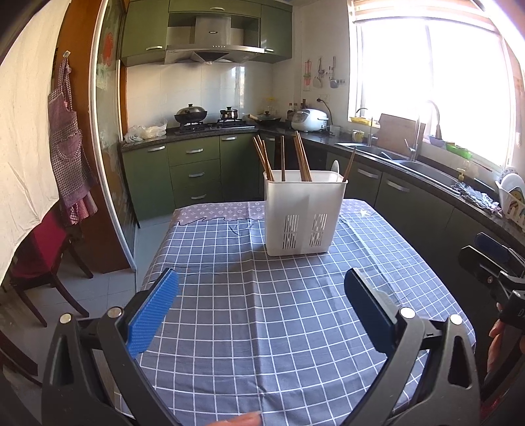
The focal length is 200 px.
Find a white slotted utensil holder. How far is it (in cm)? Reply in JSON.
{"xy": [305, 213], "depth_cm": 34.5}
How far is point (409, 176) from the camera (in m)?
0.70
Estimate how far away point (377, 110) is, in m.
1.30
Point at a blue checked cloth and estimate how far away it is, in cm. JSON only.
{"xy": [262, 311], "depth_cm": 28.2}
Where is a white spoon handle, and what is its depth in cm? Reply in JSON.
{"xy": [335, 165], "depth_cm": 35.5}
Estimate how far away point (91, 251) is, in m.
1.05
